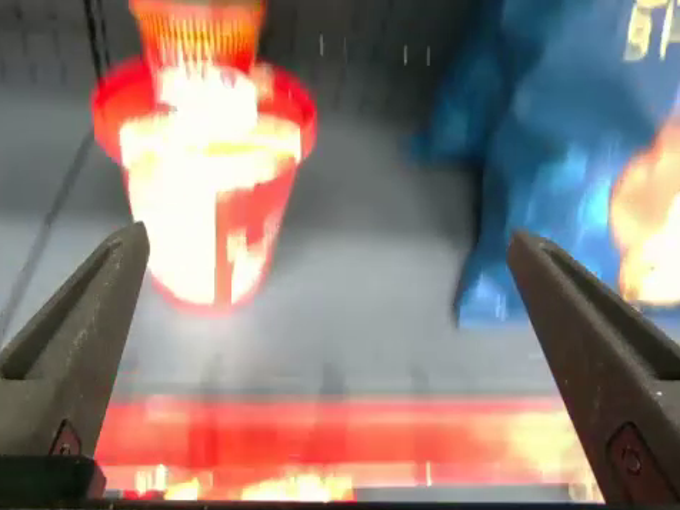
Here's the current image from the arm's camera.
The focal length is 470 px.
Q: What depth would a depth sensor at the camera report for the spot at x=192, y=262? In centimeters, please. Just the number.
A: 23.0
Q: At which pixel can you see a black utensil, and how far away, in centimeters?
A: can't see any black utensil
Q: Of the spot at x=400, y=227 and the spot at x=159, y=216, which lies nearer to the camera?
A: spot at x=159, y=216
Q: Give the pixel coordinates of a blue bag.
A: x=586, y=155
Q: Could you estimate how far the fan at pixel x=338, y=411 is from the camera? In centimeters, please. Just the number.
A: not in view
